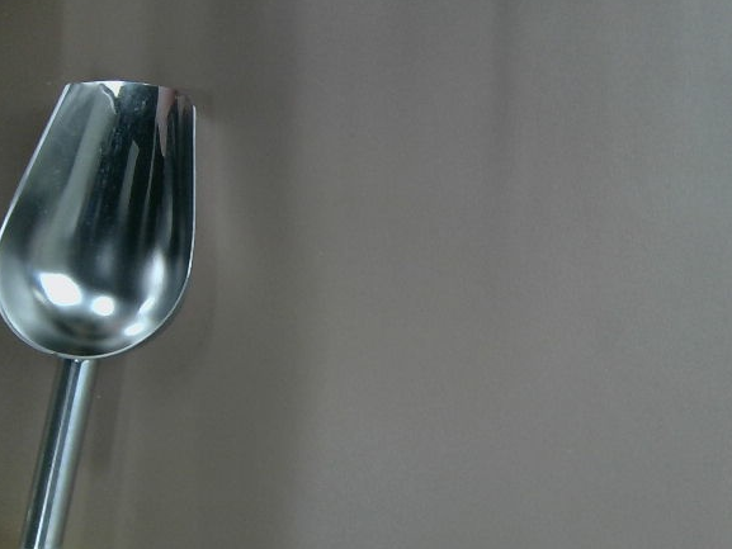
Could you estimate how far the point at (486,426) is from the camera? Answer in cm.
Somewhere near 31.8 cm.
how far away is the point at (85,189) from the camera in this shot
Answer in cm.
29.4 cm or so.
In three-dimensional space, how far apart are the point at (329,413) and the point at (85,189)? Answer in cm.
I get 17.1 cm.
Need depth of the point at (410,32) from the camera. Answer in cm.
That's 30.8 cm.
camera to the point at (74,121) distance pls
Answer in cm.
I'd say 30.2 cm.
